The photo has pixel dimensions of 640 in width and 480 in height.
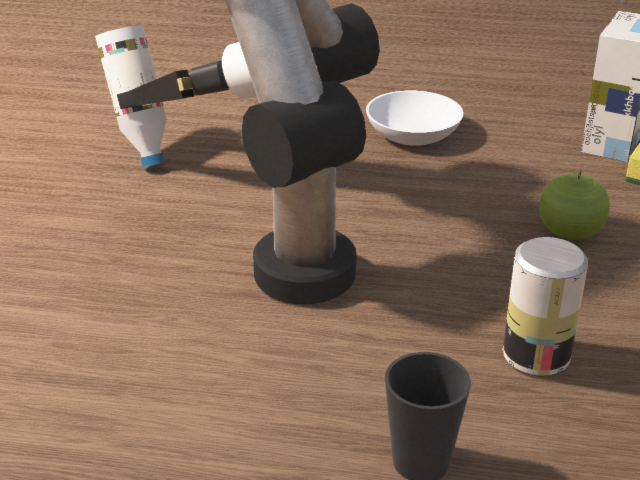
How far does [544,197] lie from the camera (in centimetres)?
113.3

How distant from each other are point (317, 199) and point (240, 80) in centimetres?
23.9

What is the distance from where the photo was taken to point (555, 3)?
1829 millimetres

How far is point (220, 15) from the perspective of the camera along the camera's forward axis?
5.816ft

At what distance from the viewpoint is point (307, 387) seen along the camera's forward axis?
0.93 m

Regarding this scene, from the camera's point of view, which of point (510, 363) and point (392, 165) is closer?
point (510, 363)

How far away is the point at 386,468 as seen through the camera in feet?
2.78

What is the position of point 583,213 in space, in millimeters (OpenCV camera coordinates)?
(295, -30, 1105)

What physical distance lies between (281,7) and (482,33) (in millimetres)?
828

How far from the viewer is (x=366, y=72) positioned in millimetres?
1159

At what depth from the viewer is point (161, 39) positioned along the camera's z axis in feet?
5.50

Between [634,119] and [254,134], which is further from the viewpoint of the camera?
[634,119]

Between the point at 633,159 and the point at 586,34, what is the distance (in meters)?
0.52

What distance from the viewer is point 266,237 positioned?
3.575ft

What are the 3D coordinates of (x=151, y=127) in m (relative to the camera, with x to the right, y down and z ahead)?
(-0.215, -0.143, 1.255)

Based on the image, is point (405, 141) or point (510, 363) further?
point (405, 141)

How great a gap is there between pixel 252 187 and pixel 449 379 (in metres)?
0.50
